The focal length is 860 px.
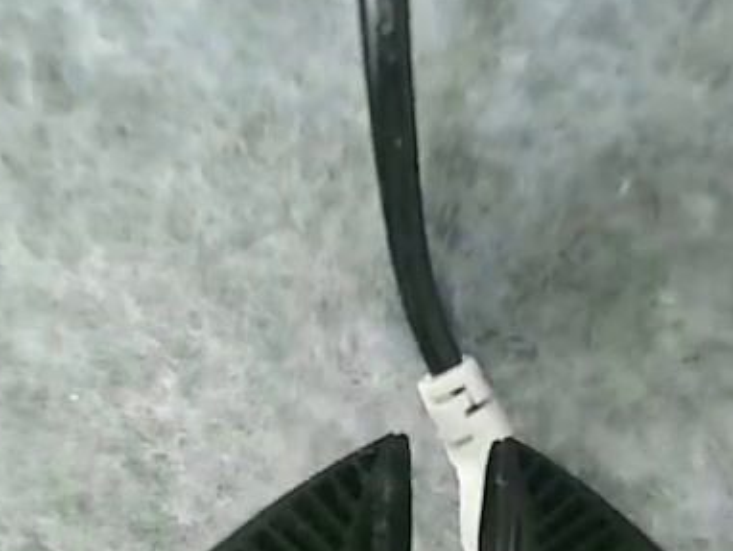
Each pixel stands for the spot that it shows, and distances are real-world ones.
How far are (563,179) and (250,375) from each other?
0.055 m

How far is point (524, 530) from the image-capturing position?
0.105 meters

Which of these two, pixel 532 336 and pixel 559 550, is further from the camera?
pixel 532 336

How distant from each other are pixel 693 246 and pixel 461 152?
35 mm

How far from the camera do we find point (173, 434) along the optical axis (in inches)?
5.46

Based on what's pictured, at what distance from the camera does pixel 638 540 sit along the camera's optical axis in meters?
0.099

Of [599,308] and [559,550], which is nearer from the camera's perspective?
[559,550]

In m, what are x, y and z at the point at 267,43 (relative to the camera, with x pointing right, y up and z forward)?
(-0.012, 0.029, 0.115)

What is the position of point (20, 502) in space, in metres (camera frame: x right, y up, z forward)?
(-0.055, -0.037, 0.147)

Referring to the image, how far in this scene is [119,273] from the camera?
130mm

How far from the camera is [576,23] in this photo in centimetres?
10.8

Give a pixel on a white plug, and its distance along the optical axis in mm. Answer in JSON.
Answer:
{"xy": [467, 444], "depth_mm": 126}

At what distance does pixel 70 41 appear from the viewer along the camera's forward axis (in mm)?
118

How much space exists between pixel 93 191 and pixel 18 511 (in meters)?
0.058

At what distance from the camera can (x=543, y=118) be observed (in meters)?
0.113

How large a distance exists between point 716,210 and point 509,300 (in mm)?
31

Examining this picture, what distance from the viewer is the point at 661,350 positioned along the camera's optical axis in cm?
12.3

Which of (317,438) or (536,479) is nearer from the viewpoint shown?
(536,479)
